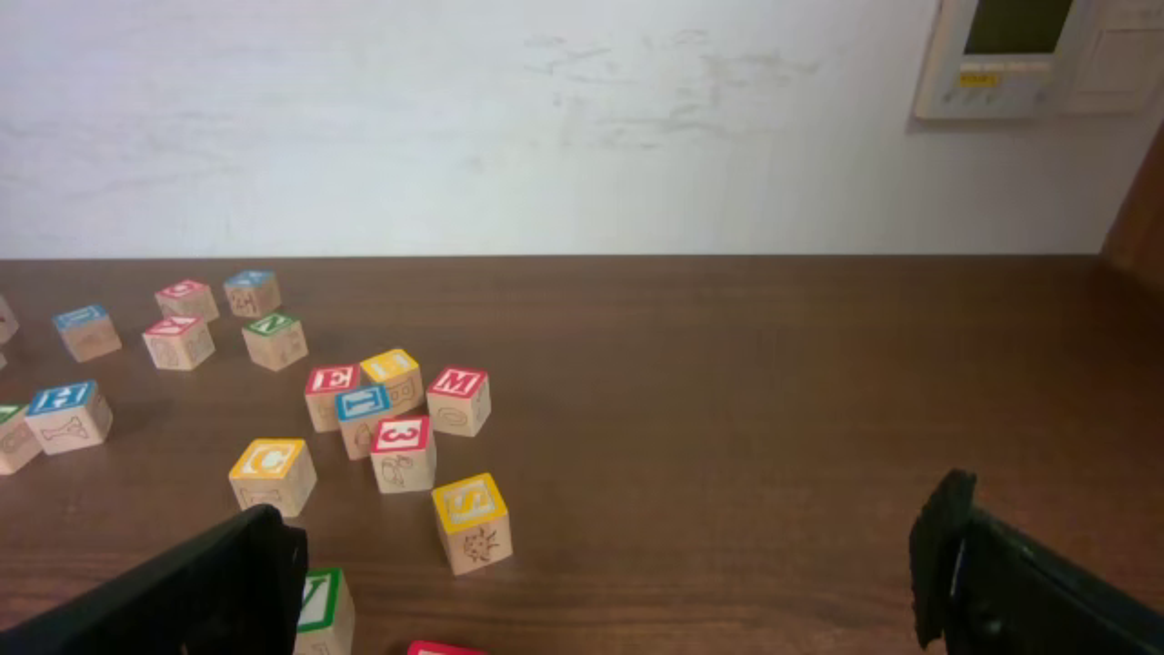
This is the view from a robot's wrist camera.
To widen the gap between the wooden block at (70, 415) and the yellow block at (470, 503) by moving only the wooden block at (70, 415), should it be shoved right or left in the image?
Left.

To drag the wooden block at (70, 415) away from the centre of the photo, which way should it be pulled, left or right?
Left.

